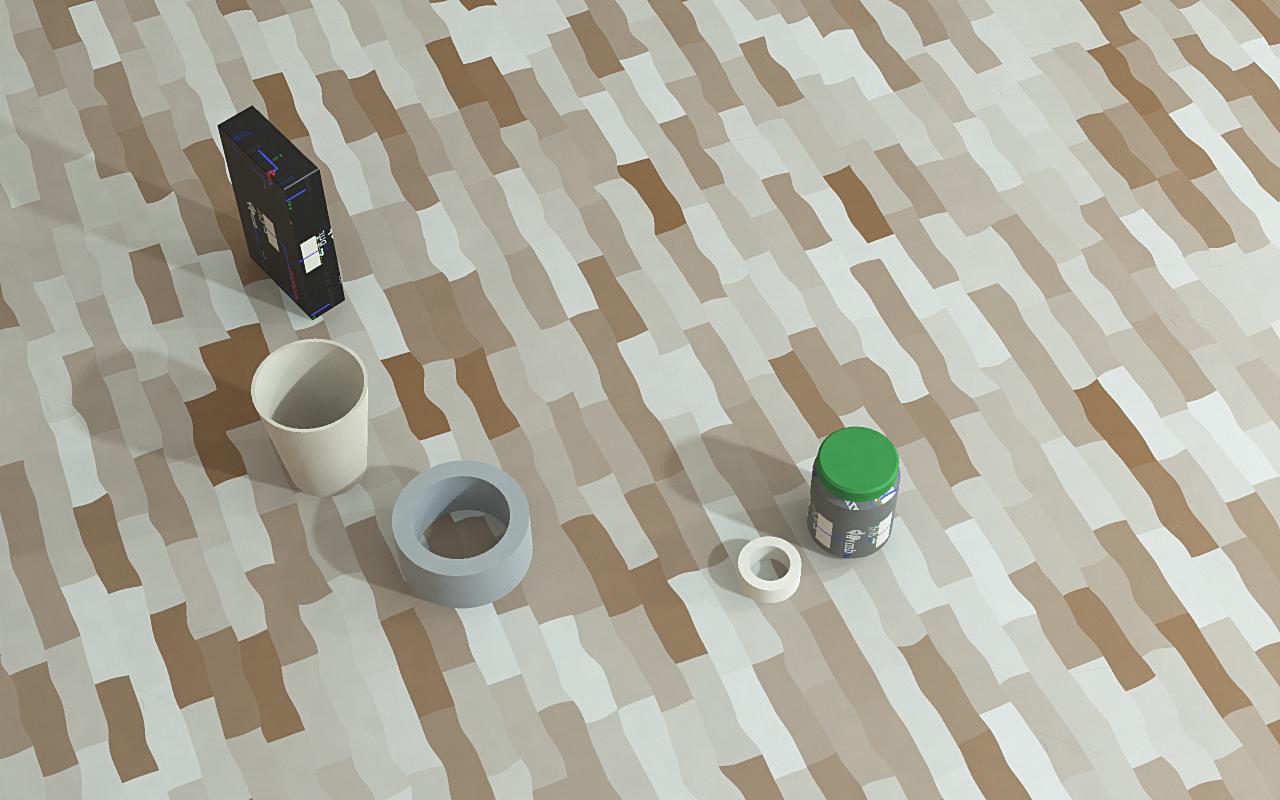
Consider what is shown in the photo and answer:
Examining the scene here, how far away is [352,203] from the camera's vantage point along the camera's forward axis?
71.65 inches

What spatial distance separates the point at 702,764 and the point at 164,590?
1.449 ft

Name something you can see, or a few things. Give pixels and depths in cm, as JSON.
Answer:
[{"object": "cup", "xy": [312, 401], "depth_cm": 163.6}]

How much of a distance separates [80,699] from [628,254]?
59.7cm

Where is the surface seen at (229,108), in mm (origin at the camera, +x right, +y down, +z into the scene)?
(-381, -270, 1891)

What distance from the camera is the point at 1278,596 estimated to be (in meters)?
1.573

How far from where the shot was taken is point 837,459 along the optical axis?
1537 mm

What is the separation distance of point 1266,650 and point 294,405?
0.778 m

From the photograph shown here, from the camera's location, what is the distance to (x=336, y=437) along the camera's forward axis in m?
1.558

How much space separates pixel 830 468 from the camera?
153.2 centimetres

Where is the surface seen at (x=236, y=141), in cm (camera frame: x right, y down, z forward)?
(-32.4, -20.8, 163.8)

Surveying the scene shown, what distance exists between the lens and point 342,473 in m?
1.609

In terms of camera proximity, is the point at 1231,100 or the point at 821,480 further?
the point at 1231,100

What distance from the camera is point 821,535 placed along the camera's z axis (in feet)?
5.191

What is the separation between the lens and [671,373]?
1.705m

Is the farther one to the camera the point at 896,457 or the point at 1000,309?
the point at 1000,309

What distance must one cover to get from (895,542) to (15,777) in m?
0.688

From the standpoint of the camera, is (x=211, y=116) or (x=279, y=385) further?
(x=211, y=116)
